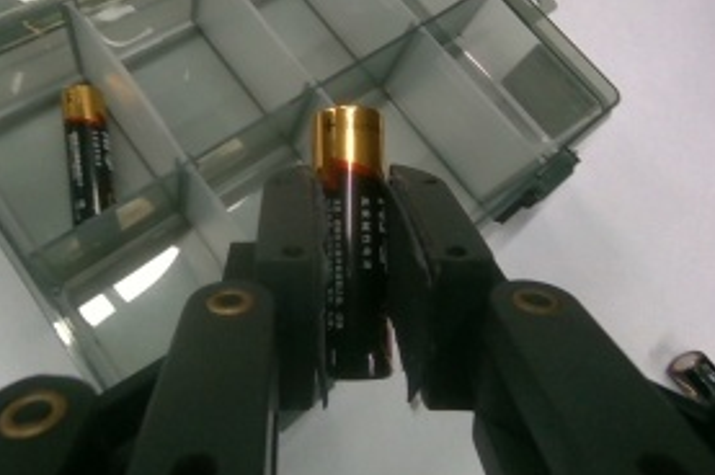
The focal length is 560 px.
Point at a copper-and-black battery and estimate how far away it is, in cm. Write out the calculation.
Pixel: (347, 132)
Endpoints: (346, 106), (358, 377)
Apparent size = sqrt((358 - 346)^2 + (377 - 106)^2) = 271 px
Actual size: about 4.9 cm
Distance from the camera = focal length * actual size / apparent size = 560 * 4.9 / 271 = 10.1 cm
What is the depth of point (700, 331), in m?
0.224
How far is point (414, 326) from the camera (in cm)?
8.1
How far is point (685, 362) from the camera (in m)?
0.208
